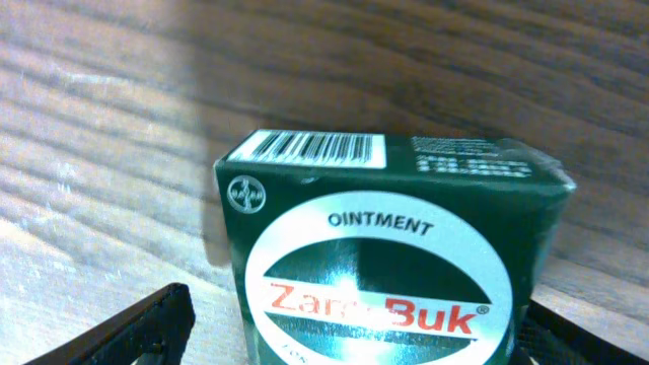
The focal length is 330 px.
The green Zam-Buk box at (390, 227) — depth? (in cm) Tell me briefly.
Depth: 6.0 cm.
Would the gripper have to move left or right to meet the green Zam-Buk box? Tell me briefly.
Right, I think.
